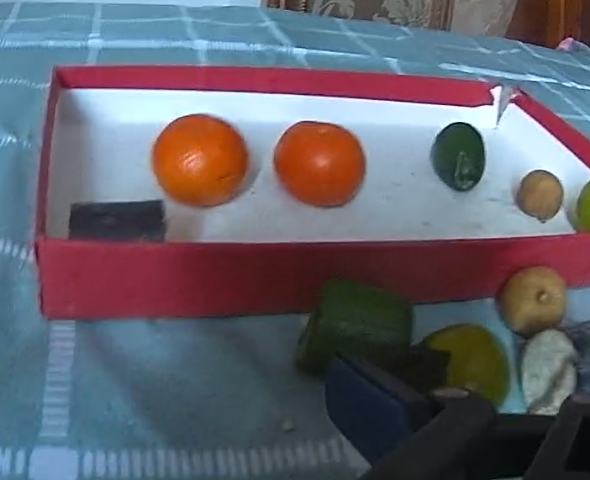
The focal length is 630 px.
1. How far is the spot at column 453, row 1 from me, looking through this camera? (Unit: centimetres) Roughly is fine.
about 108 cm
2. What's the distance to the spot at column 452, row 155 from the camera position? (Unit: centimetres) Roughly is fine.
about 34 cm
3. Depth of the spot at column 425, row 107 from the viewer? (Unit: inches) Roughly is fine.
about 16 in
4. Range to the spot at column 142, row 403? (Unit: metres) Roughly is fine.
about 0.18 m
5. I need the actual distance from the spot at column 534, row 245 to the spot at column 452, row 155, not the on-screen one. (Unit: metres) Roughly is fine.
about 0.10 m
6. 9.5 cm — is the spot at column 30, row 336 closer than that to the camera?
no
